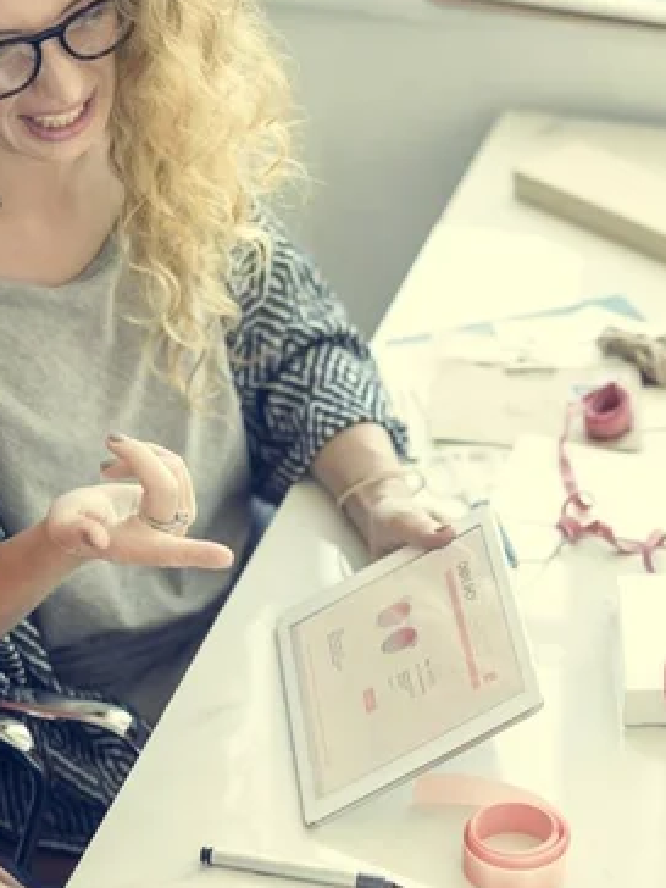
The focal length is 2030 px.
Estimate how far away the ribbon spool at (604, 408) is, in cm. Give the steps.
Edge pixels: (608, 381), (608, 443)
Real size ≈ 6.2 cm
Apparent size = 443 - 381 = 62 px
Depth = focal length · real size / apparent size = 2030 · 6.2 / 62 = 203.0 cm
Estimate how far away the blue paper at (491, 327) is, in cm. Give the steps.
Edge pixels: (386, 341), (642, 314)
Real size ≈ 28.0 cm
Apparent size = √((642 - 386)² + (341 - 314)²) = 257 px
Depth = focal length · real size / apparent size = 2030 · 28.0 / 257 = 221.2 cm
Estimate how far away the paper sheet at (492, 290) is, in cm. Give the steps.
Edge pixels: (380, 324), (584, 279)
Real size ≈ 23.5 cm
Apparent size = √((584 - 380)² + (324 - 279)²) = 209 px
Depth = focal length · real size / apparent size = 2030 · 23.5 / 209 = 228.3 cm
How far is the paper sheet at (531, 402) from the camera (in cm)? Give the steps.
Edge pixels: (427, 394), (632, 401)
Real size ≈ 21.0 cm
Apparent size = √((632 - 427)² + (401 - 394)²) = 205 px
Depth = focal length · real size / apparent size = 2030 · 21.0 / 205 = 208.0 cm
